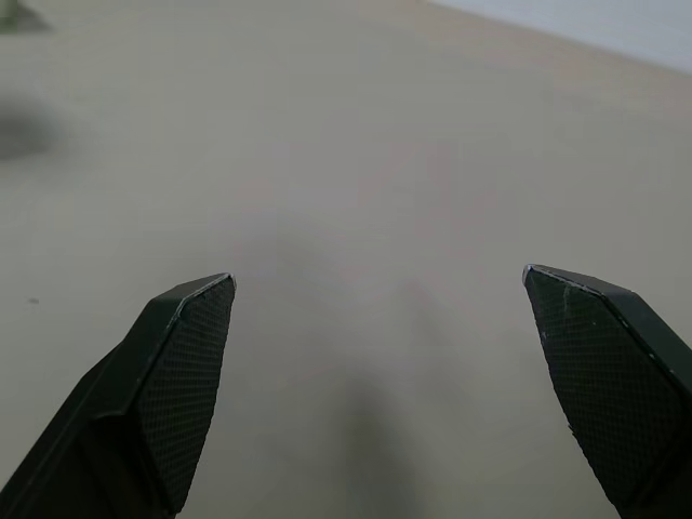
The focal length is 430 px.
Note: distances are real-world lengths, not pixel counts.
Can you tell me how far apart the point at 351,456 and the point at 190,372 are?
0.196ft

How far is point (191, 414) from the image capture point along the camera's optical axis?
0.244 feet

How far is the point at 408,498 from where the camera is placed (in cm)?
10.8

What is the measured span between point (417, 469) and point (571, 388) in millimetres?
51

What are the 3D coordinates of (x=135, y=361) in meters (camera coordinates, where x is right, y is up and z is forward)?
(-0.030, -0.015, 0.062)

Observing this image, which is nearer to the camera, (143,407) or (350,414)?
(143,407)

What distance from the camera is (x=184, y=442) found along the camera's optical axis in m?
0.071

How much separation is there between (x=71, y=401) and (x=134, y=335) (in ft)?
0.040

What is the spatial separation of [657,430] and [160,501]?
0.241 feet

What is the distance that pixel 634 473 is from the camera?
2.53 inches

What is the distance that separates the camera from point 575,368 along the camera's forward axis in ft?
0.264

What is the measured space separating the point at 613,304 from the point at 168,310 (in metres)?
0.075

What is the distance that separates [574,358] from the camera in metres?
0.081

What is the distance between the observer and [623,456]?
0.220 ft

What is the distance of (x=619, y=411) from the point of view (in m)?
0.068

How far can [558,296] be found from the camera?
0.285 ft

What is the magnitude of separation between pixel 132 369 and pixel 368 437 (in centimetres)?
7.7

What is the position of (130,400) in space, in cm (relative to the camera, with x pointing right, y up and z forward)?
(-2.8, -1.9, 5.7)

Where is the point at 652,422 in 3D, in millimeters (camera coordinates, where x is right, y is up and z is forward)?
(44, -24, 61)
